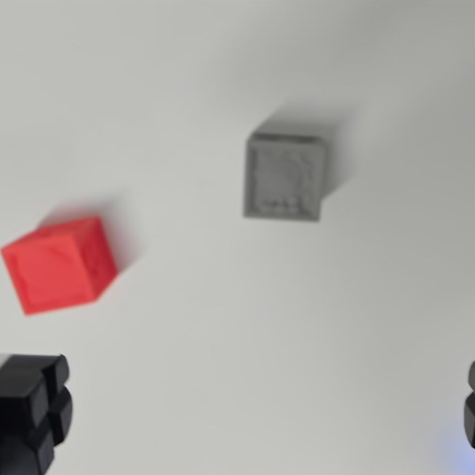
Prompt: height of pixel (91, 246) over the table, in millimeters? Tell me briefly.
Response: It's 28 mm up.

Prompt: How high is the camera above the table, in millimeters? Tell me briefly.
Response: It's 387 mm up.

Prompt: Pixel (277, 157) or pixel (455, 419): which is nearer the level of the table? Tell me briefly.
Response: Pixel (455, 419) is lower.

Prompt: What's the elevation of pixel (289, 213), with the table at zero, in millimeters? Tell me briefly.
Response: It's 53 mm up.

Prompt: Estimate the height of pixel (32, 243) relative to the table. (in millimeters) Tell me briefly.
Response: Its height is 50 mm.

